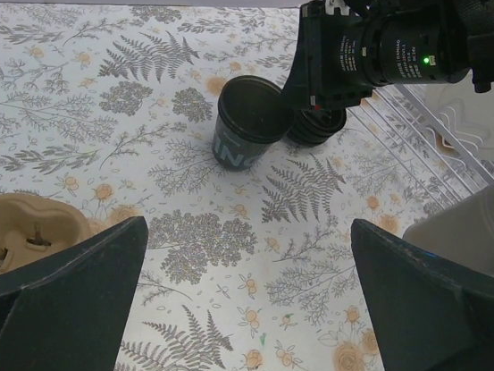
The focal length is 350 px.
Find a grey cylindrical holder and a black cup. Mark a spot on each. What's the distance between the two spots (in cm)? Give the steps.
Grey cylindrical holder: pixel (469, 234), depth: about 40.7 cm
Black cup: pixel (255, 119), depth: about 42.6 cm
Difference in the image plane: about 28.6 cm
Depth difference = 42.6 - 40.7 = 1.9 cm
Total distance = sqrt(difference in the image plane^2 + depth difference^2) = sqrt(28.6^2 + 1.9^2) = 28.7 cm
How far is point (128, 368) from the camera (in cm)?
33.5
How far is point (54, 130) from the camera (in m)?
0.423
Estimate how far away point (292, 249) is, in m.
0.450
